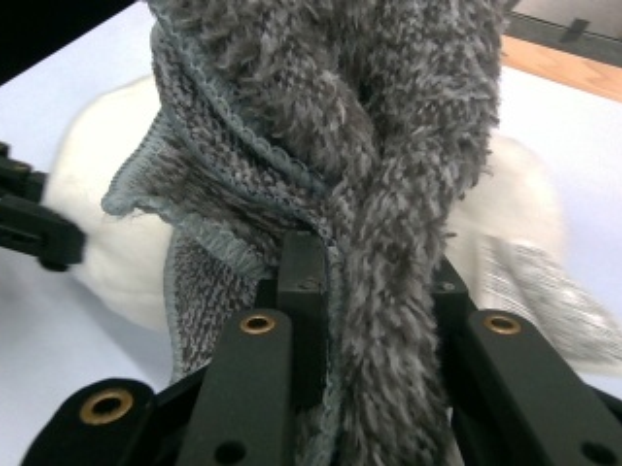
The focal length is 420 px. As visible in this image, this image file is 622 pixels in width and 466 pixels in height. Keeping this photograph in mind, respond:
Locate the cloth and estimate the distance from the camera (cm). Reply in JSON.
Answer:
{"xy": [366, 175], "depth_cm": 9.0}

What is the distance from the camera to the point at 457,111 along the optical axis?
85 millimetres

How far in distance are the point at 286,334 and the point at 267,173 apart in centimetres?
4.2

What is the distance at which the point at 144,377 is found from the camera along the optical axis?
0.237 metres

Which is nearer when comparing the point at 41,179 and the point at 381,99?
the point at 381,99

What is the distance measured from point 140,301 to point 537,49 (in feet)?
1.238

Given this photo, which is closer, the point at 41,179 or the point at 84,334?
the point at 41,179

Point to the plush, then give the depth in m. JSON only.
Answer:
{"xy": [103, 241], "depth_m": 0.191}

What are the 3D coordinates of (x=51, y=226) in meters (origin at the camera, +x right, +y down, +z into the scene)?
(-0.115, -0.003, 0.188)

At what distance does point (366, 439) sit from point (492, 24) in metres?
0.088

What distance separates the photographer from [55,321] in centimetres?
26.7

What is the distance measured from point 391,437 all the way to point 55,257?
184 mm

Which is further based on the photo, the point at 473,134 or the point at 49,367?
the point at 49,367

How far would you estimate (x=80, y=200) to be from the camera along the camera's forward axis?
192 millimetres

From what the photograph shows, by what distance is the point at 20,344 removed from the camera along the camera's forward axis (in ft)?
0.859

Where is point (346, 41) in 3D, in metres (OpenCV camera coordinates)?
(0.008, -0.044, 0.097)

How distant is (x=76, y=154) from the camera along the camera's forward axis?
0.197 metres

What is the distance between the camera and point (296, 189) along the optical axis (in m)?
0.096

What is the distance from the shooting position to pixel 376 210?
8.3 centimetres
